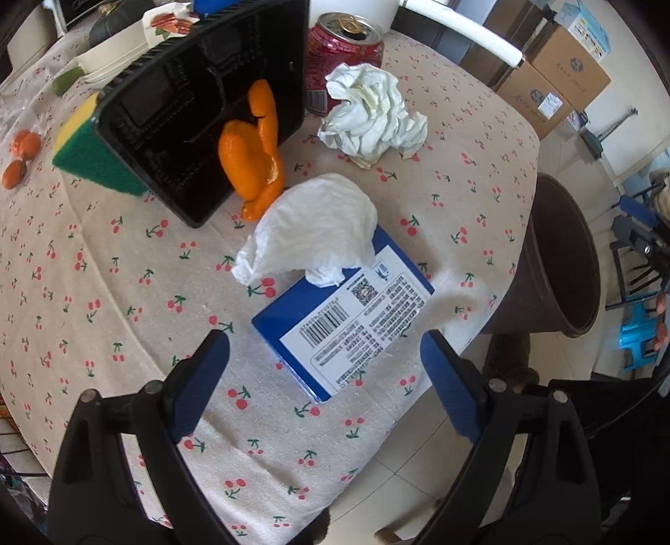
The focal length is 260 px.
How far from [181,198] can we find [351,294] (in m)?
0.106

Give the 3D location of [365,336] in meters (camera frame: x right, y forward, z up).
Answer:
(0.022, 0.133, -0.039)

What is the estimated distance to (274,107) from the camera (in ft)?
0.401

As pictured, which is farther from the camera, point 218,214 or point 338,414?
point 218,214

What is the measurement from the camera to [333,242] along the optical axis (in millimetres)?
123

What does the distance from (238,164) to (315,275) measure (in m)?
0.072

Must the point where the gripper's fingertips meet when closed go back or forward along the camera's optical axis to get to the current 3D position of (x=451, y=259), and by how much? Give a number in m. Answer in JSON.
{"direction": "forward", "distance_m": 0.029}

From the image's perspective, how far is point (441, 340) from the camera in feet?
0.313

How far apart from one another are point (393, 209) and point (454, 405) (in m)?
0.129

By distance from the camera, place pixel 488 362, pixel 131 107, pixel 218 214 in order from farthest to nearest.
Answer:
pixel 488 362 → pixel 218 214 → pixel 131 107

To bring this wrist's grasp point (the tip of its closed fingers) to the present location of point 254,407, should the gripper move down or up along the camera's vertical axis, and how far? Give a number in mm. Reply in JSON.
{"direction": "down", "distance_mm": 47}

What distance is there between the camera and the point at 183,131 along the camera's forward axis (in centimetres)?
9.6

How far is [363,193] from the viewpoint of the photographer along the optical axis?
130mm

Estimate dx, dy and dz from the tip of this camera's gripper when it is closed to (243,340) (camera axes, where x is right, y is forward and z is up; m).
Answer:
(-0.046, 0.008, -0.009)

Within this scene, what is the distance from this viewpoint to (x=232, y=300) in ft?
0.474

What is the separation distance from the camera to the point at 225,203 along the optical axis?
163mm

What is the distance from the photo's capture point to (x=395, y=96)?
0.408ft

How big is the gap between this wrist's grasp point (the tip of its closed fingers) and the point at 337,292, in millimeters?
22

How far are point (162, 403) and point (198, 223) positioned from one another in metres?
0.116

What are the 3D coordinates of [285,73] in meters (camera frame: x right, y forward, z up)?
(-0.023, 0.124, 0.115)

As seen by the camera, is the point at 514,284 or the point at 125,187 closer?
the point at 125,187

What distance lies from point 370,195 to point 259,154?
7.9 cm

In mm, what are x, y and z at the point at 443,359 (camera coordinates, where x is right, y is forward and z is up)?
(45, 85, -36)

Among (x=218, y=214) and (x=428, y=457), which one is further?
(x=428, y=457)

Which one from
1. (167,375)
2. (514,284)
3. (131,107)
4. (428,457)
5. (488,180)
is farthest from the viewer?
(428,457)

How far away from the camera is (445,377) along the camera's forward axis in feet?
0.265

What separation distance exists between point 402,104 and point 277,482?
23.8 cm
